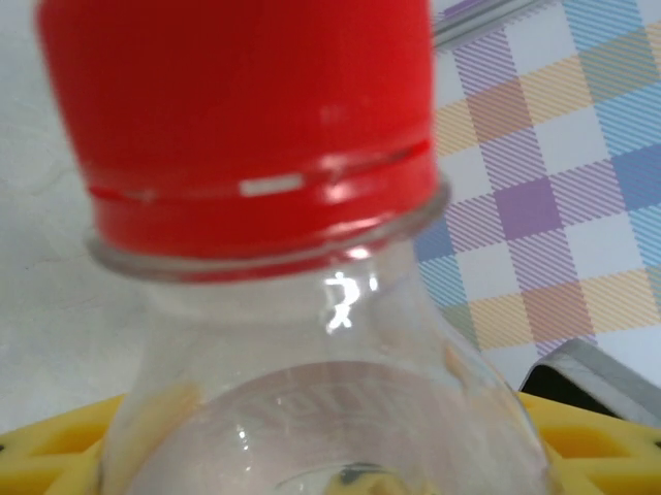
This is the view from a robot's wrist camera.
The depth of the spot at pixel (496, 94) exceeds that of the spot at pixel (103, 341) by 41.2 cm.
The distance from the camera to the spot at pixel (650, 138) is 59.9 cm.
The picture puts the spot at pixel (494, 270) at a depth of 69.5 cm.
In this image, the depth of the spot at pixel (447, 292) is roughly 72.8 cm.
The distance between the lens and the spot at pixel (498, 126) is 68.9 cm.
From where the picture was taken, the spot at pixel (636, 178) is about 60.7 cm away.
From the spot at pixel (494, 270) to the spot at pixel (103, 341) it is 61.0 cm.
